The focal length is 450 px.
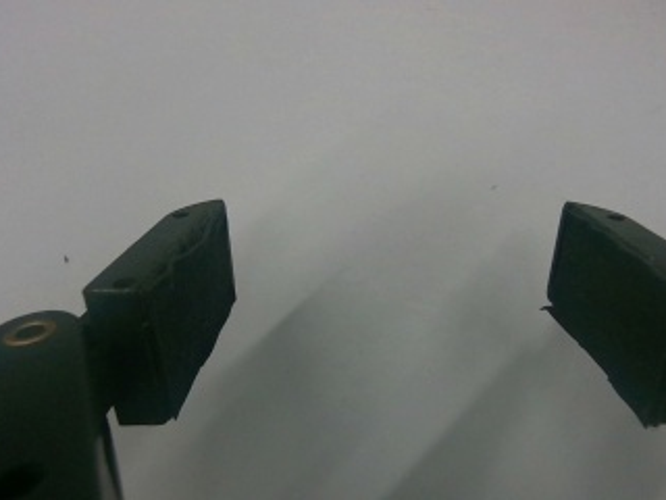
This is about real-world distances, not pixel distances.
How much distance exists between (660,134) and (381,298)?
102 mm

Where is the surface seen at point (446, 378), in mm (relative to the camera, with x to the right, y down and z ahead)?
(27, 30, 104)

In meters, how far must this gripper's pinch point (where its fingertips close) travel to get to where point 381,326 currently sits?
0.024

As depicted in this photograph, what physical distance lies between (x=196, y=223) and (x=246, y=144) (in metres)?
0.061

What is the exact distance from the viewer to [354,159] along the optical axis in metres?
0.139

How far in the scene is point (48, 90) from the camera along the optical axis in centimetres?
16.9

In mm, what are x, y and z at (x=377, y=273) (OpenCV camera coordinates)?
(12, 6, 119)

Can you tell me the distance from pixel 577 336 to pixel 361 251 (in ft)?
0.186

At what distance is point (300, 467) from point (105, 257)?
0.260 feet

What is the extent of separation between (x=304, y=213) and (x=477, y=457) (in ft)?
0.252

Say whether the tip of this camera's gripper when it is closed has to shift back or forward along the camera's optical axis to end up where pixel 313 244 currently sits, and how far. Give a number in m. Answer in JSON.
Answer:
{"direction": "forward", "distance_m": 0.019}

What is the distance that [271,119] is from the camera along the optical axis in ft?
0.495

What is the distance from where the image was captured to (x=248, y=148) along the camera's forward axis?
146 mm

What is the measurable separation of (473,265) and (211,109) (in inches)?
4.00

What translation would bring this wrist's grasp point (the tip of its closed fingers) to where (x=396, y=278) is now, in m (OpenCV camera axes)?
(0.004, 0.012, 0.011)

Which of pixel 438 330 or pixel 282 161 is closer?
pixel 438 330

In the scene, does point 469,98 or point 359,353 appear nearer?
point 359,353

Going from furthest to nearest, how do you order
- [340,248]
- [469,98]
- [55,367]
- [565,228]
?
[469,98] → [340,248] → [565,228] → [55,367]

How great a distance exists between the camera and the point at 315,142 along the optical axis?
0.472 feet

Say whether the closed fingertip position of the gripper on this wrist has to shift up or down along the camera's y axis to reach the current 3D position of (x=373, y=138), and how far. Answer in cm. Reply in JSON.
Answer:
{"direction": "up", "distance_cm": 3.1}

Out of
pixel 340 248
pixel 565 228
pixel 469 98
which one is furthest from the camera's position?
pixel 469 98

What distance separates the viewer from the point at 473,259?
11.8 centimetres

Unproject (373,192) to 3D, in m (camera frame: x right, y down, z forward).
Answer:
(0.012, -0.017, 0.132)

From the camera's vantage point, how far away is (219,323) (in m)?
0.097

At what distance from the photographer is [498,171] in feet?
0.431

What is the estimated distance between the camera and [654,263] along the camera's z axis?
7.1cm
